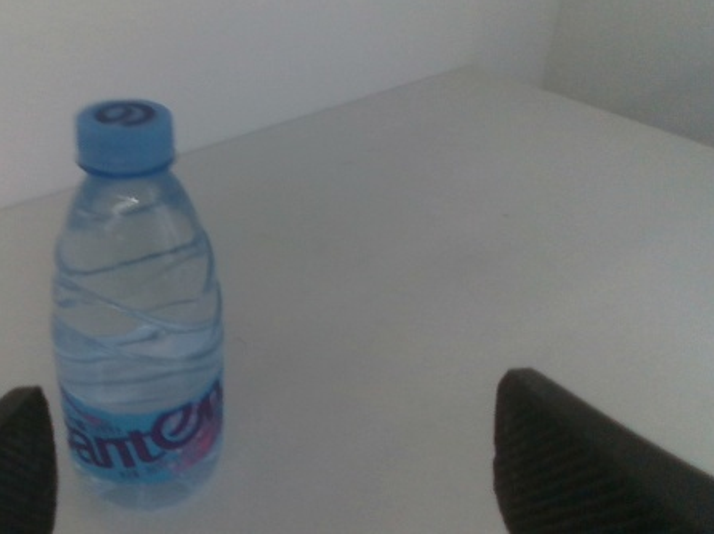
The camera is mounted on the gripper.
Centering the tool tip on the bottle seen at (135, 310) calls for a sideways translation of 4.2 centimeters to the left.
